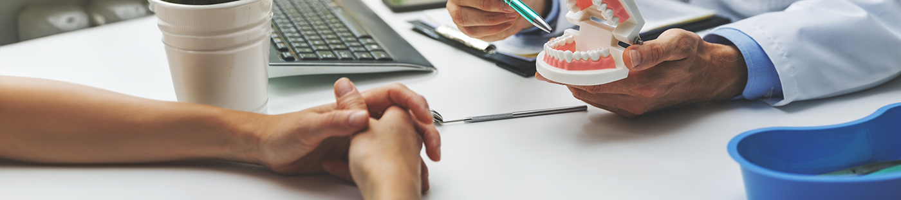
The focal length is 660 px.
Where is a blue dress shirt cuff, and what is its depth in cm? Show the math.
Position in the image: (754, 62)
Opposite edges: (723, 28), (777, 97)
Size in the image = sqrt((777 - 723)**2 + (97 - 28)**2) = 88 px
Actual size ~ 7.4 cm
Distance = focal length * actual size / size in the image = 660 * 7.4 / 88 = 55.5 cm
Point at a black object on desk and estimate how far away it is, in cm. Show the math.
Position in the image: (531, 67)
Opposite edges: (417, 31), (728, 20)
Size in the image = sqrt((728 - 417)**2 + (31 - 20)**2) = 311 px
Actual size ~ 31.2 cm
Distance = focal length * actual size / size in the image = 660 * 31.2 / 311 = 66.2 cm
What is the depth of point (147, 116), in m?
0.43
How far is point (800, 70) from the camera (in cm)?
55.9
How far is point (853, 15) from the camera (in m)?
0.58
